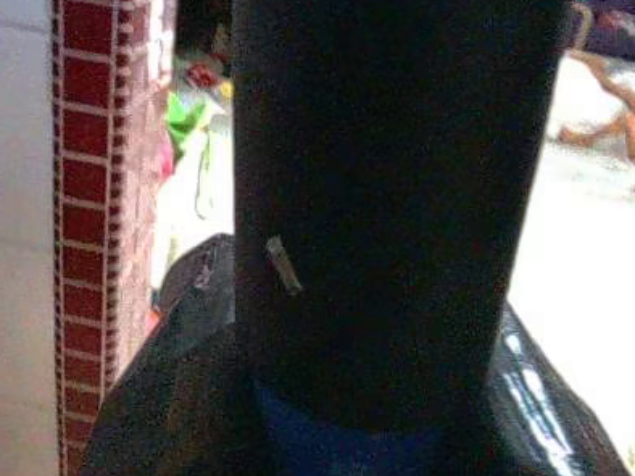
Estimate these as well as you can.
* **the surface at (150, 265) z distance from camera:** 78.5cm
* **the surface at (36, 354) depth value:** 70.7cm
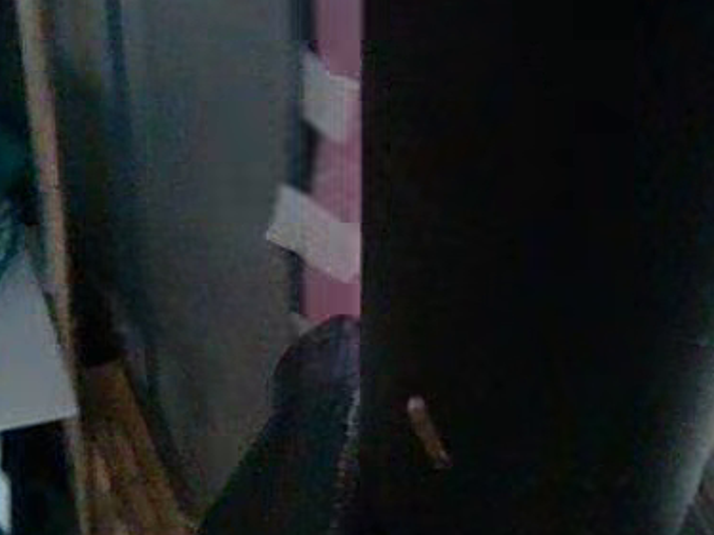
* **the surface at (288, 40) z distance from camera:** 41.1cm
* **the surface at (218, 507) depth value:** 7.0cm
